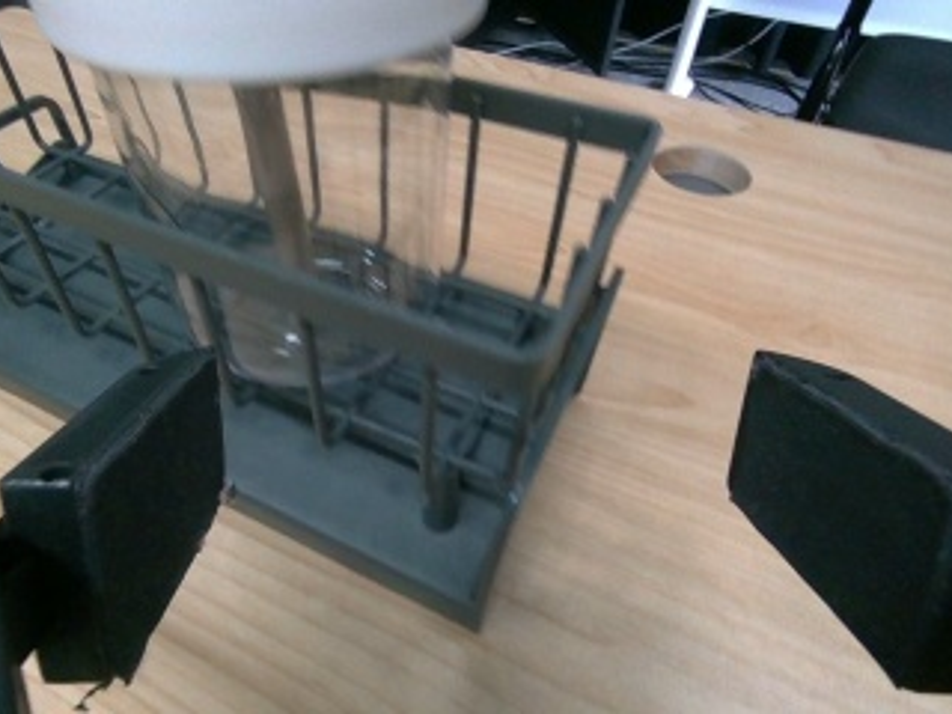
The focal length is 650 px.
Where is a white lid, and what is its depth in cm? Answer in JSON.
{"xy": [230, 40], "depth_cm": 9.2}
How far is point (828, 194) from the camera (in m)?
0.322
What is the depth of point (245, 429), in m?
0.195
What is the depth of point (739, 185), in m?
0.337
